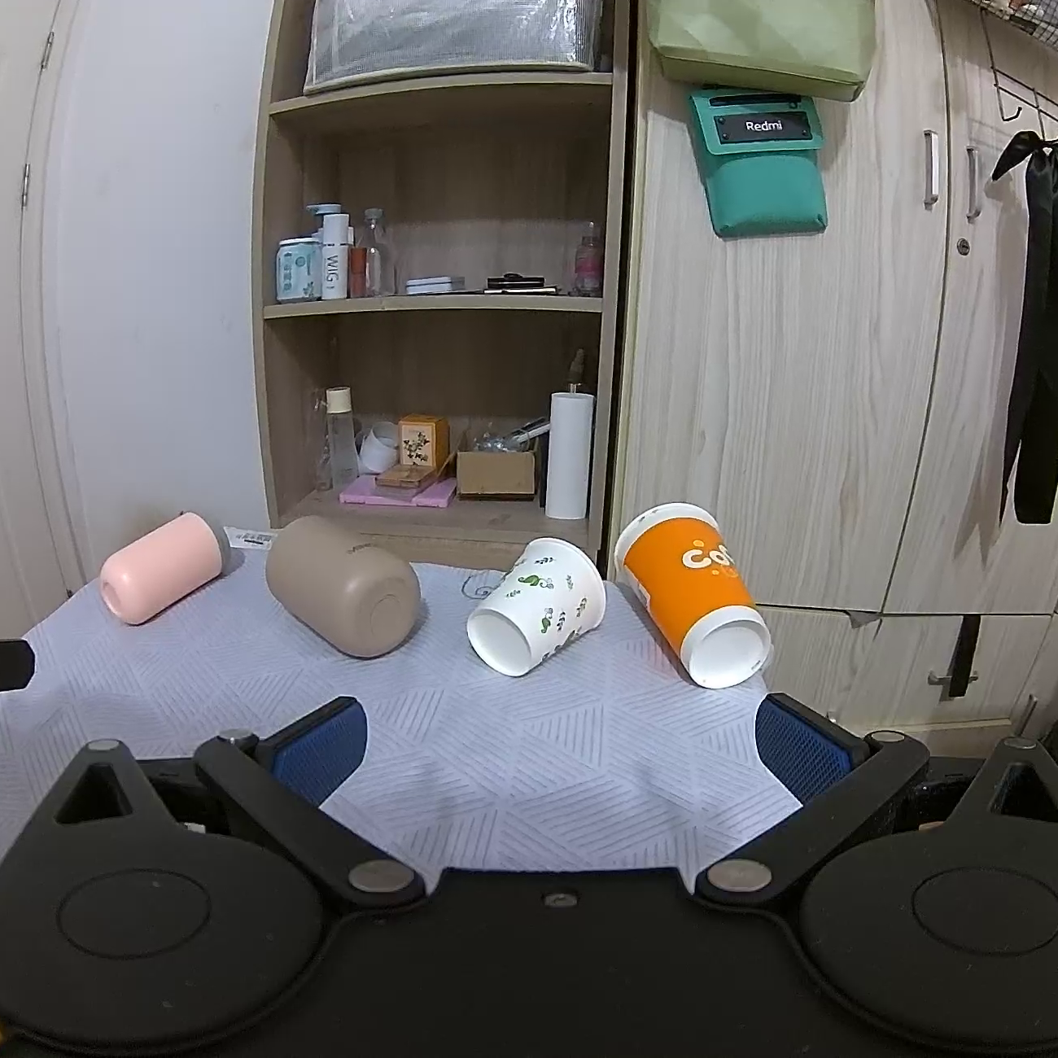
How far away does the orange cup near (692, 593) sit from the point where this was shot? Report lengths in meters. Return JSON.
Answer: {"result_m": 0.394}
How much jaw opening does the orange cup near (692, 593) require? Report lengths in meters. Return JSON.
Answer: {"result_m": 0.069}
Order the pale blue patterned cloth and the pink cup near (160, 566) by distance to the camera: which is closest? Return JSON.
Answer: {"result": "pale blue patterned cloth"}
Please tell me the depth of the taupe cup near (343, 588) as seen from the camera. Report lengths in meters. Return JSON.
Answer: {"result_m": 0.367}
